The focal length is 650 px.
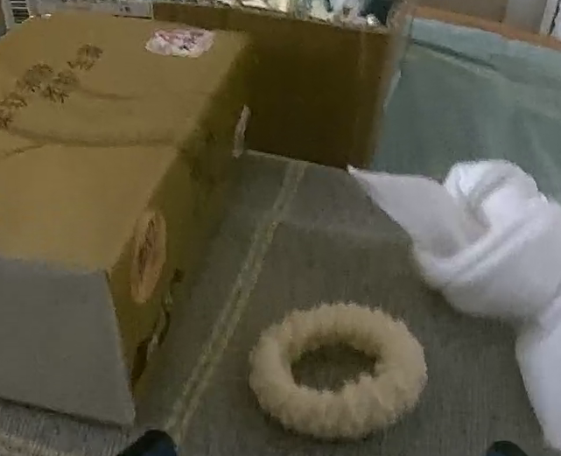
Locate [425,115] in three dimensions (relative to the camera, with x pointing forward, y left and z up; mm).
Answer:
(299, -67, 54)

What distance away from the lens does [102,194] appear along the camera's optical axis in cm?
14.9

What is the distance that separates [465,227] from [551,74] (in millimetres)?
234

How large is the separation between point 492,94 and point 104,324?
252mm

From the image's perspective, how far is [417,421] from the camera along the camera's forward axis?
0.555 feet

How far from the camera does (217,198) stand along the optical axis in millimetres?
225

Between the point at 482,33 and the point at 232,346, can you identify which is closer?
the point at 232,346

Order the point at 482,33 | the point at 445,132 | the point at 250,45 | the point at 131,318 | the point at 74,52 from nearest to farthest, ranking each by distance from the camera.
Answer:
the point at 131,318, the point at 74,52, the point at 250,45, the point at 445,132, the point at 482,33

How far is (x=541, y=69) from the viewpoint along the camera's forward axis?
364 millimetres

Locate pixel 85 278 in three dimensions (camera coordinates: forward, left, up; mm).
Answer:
(133, 41, -10)

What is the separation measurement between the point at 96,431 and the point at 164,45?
12.4cm

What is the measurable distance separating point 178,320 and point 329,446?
0.06 metres

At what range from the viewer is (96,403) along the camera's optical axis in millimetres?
159

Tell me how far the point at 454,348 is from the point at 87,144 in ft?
0.40

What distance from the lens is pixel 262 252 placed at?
0.731ft

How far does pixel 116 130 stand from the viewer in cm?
16.9

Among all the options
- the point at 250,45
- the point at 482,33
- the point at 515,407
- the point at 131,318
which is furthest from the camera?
the point at 482,33

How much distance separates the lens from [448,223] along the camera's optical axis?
0.18 m

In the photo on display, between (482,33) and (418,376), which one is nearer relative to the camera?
(418,376)

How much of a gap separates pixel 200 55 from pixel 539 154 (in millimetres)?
163

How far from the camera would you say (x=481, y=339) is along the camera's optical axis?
19.1cm

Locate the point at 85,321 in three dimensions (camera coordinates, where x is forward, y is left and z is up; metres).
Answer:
(0.140, 0.044, -0.020)
